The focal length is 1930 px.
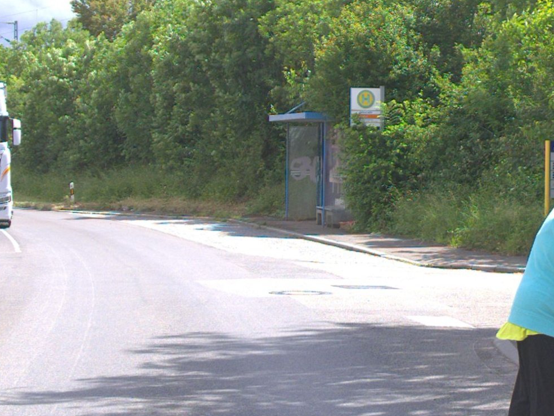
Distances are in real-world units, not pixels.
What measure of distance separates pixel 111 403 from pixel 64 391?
0.63 meters

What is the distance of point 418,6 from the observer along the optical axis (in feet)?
153

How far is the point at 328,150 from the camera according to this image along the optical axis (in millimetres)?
52726

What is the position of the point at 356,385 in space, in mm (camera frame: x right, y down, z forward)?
(546, 1211, 13215)

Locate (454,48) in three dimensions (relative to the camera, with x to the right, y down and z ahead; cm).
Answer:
(425, -380, 4600)

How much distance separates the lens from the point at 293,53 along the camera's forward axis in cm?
5672

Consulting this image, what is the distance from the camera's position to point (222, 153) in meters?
67.7

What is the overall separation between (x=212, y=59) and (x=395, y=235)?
74.5 feet

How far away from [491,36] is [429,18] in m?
1.56

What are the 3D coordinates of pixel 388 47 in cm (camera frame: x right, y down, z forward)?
(266, -382, 4596)

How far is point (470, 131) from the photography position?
43487 millimetres

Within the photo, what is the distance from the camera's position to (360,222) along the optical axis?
46.9 meters

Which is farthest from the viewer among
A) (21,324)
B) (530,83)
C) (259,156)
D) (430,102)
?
(259,156)

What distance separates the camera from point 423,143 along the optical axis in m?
44.8

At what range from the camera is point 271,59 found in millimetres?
62334

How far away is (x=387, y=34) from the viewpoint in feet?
151

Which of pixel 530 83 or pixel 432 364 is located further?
pixel 530 83

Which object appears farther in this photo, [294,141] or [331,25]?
[294,141]

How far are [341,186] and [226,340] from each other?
3563 centimetres

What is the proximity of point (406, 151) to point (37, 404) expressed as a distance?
3311cm

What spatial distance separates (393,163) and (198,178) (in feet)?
78.2

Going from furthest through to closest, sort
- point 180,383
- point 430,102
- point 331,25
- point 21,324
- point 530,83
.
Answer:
1. point 331,25
2. point 430,102
3. point 530,83
4. point 21,324
5. point 180,383

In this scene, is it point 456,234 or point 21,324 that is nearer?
point 21,324
